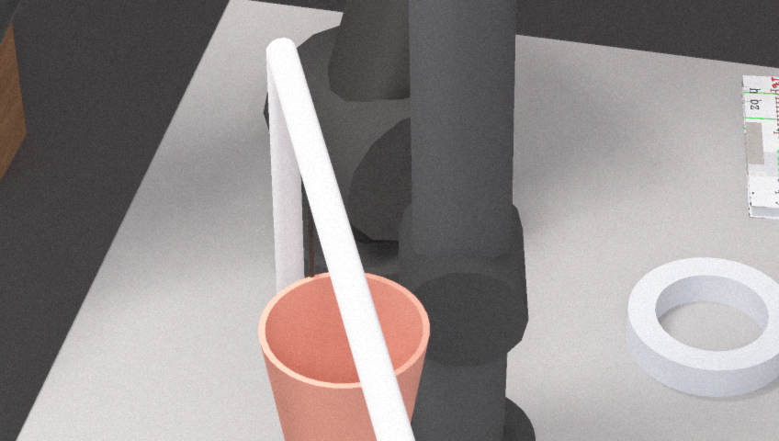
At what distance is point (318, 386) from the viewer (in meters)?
1.024

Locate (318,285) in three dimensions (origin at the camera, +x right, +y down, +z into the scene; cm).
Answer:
(-3.4, 3.1, 108.1)

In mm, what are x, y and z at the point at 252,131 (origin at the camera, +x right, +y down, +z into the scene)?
(-104, -67, 1721)

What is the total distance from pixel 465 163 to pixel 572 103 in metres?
0.508

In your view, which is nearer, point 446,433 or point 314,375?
point 314,375

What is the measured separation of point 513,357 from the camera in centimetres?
153.2

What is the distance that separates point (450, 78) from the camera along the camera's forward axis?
1216 millimetres

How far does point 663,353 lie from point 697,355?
0.073 ft

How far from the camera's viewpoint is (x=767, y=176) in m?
1.662

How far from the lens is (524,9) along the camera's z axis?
344.2 cm

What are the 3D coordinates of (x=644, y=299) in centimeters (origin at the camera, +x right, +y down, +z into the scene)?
(17.2, 5.3, 154.1)

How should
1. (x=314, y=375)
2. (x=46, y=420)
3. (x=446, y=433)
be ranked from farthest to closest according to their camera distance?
(x=46, y=420)
(x=446, y=433)
(x=314, y=375)

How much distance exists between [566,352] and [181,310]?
0.871 feet

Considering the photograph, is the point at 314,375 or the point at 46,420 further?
the point at 46,420

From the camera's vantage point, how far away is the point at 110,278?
159.4cm

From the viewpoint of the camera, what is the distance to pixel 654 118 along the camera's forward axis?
1.733m

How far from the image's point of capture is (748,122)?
1.711 meters

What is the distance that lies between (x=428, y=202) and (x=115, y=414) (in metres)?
0.322

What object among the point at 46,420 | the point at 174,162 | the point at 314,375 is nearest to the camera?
the point at 314,375

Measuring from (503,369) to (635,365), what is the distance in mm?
178

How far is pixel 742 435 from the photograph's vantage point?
1477mm

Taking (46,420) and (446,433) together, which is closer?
(446,433)

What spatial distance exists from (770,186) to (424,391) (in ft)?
1.296
